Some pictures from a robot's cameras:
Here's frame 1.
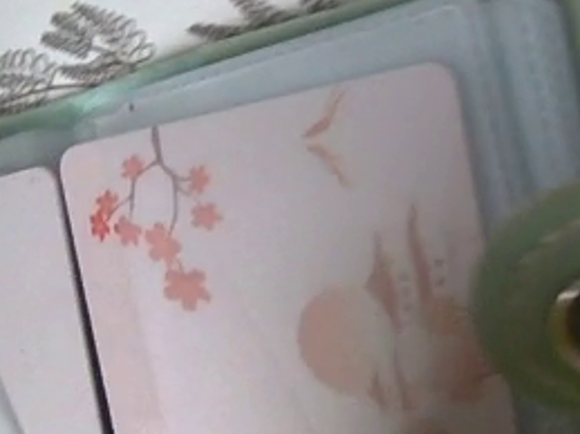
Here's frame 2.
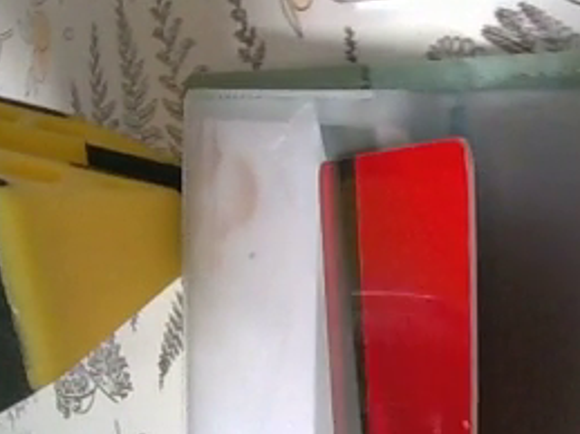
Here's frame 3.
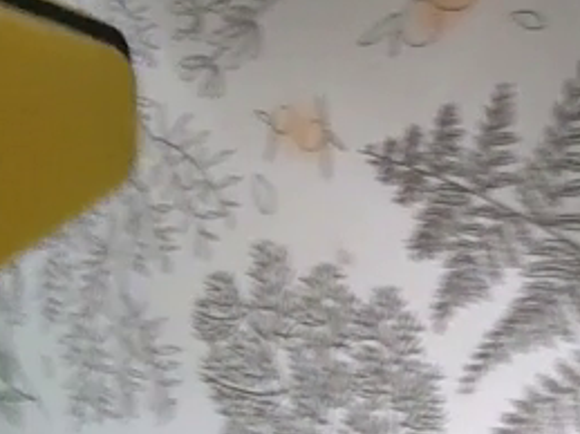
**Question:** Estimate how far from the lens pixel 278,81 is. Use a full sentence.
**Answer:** The depth of pixel 278,81 is 19.7 cm.

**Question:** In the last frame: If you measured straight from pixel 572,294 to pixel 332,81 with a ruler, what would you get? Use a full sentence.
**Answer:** A string stretched from pixel 572,294 to pixel 332,81 would measure 7.0 cm.

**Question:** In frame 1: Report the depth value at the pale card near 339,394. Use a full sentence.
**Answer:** Relative to the camera, the pale card near 339,394 sits at a depth of 10.2 cm.

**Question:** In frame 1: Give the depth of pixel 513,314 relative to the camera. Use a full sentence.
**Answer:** By my estimate, pixel 513,314 is 9.2 cm from the camera.

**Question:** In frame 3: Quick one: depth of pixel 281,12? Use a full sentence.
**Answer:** The camera is separated from pixel 281,12 by 19.9 cm.

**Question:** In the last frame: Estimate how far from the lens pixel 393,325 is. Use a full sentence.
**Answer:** From where the picture was taken, pixel 393,325 is about 17.1 cm away.

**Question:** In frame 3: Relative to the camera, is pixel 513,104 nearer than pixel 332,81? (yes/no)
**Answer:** Yes.

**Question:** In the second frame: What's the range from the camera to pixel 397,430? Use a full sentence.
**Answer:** In camera coordinates, pixel 397,430 has a depth of 9.6 cm.

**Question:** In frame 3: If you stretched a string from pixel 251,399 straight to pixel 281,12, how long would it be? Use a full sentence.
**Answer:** distance from pixel 251,399 to pixel 281,12 is roughly 8.5 cm

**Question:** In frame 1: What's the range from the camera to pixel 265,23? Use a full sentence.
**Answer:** The image puts pixel 265,23 at a depth of 11.9 cm.

